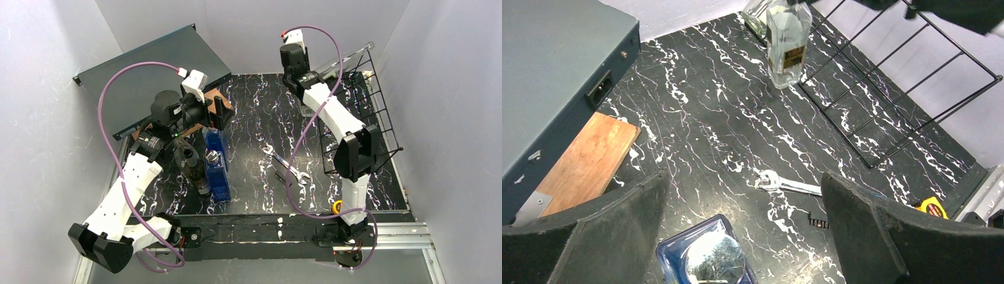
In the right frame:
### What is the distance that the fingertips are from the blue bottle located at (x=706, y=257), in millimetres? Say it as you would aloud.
Fifty-one millimetres.

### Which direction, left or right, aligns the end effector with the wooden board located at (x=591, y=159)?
Left.

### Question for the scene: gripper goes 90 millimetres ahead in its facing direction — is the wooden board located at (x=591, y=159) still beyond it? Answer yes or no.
Yes.

